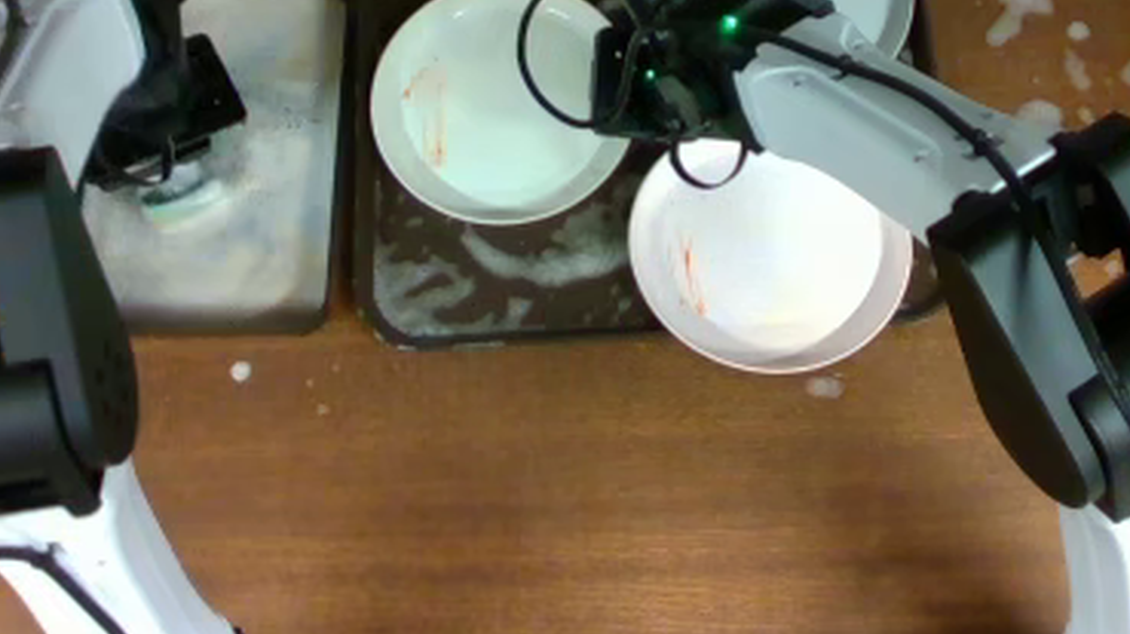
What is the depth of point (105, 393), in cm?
52.5
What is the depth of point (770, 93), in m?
0.655
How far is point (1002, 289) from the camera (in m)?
0.502
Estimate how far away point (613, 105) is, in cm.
85.9
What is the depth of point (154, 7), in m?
0.705
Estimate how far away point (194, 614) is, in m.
0.658
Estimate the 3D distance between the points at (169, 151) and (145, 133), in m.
0.030
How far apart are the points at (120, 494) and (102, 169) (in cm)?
30.6
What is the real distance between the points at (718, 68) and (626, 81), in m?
0.184
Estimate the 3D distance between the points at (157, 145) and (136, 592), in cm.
32.1
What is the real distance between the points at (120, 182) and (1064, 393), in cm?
57.9
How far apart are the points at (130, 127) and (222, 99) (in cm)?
6.9
